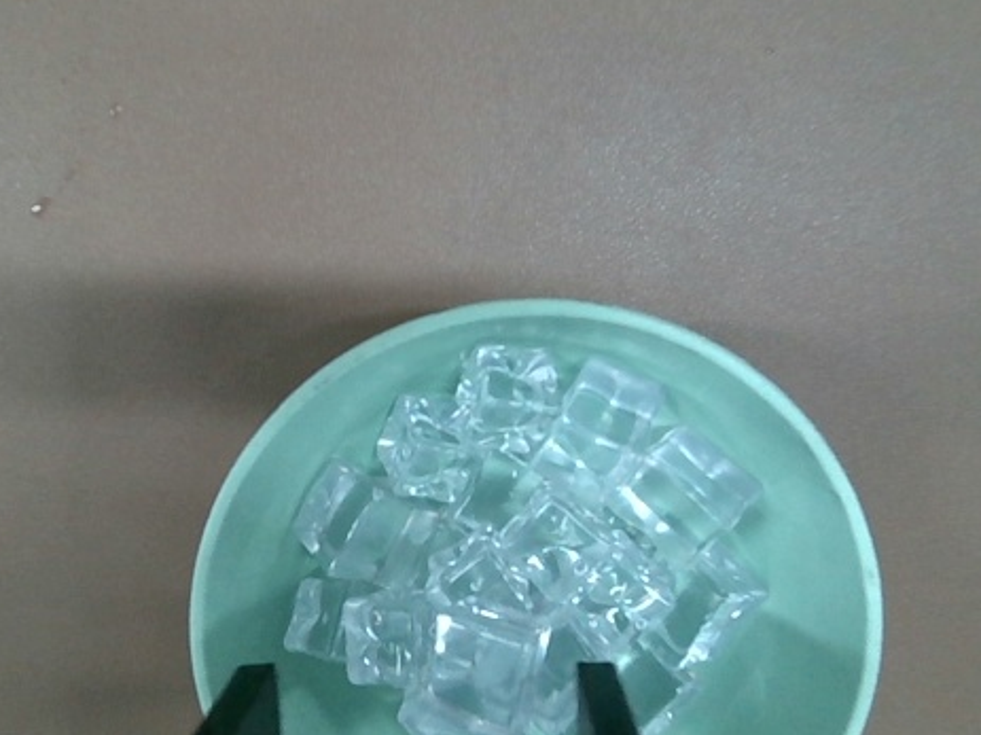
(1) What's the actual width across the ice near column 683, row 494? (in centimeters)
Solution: approx. 2.5 cm
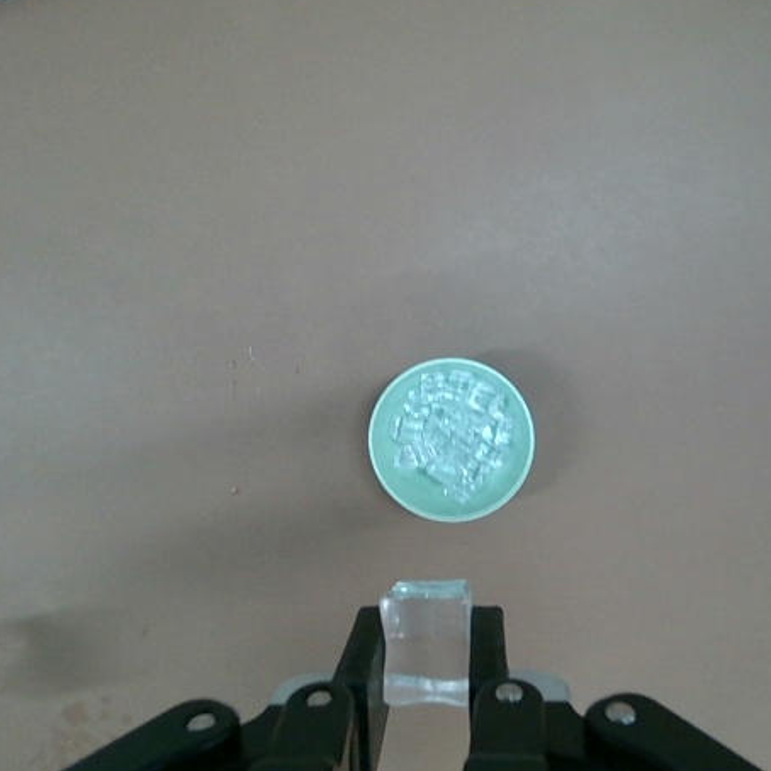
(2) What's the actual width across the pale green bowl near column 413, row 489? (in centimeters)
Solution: approx. 13.7 cm
